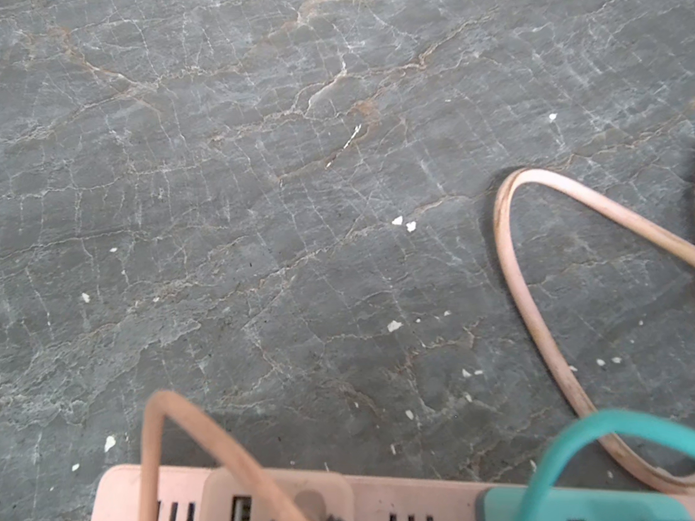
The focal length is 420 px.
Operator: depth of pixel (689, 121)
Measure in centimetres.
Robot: 26.2 cm
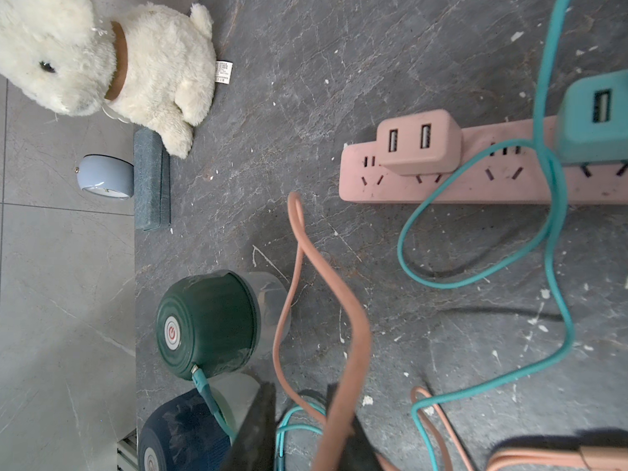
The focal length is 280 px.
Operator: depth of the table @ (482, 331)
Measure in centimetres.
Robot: 20.2 cm
